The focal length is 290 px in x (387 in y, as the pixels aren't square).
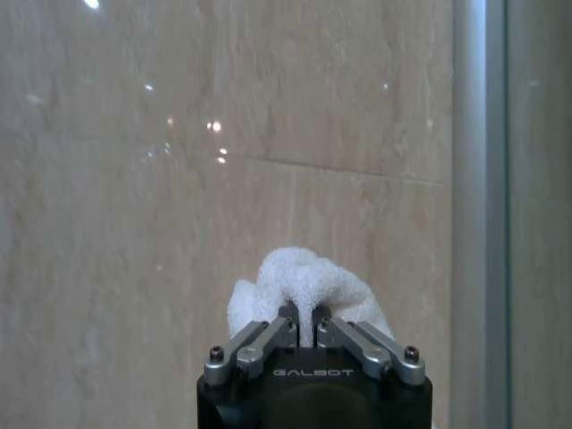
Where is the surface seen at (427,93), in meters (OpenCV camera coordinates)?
(0.158, -0.107, 0.327)

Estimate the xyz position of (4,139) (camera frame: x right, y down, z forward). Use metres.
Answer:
(-0.270, -0.056, 0.271)

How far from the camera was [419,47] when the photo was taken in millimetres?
328

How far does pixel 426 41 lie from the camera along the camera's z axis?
32.9 cm

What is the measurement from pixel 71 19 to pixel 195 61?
12.3 cm

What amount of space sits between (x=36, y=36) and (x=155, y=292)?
21.9cm

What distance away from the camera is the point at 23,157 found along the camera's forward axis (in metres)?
0.272

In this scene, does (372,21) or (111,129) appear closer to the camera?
(111,129)

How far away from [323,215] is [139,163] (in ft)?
0.619

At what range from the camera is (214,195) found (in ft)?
0.953

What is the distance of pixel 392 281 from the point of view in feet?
1.022

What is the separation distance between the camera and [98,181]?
27.9cm

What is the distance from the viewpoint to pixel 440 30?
332mm

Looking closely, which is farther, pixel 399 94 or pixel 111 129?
pixel 399 94

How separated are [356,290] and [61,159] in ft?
0.950

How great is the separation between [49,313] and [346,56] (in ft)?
1.164

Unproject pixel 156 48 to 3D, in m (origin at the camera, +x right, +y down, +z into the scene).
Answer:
(-0.134, -0.129, 0.290)

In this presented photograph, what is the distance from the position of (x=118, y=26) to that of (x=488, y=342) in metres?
0.451

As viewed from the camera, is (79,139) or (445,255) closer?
(79,139)

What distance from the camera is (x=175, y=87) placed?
291 millimetres

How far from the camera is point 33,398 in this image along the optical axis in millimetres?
265
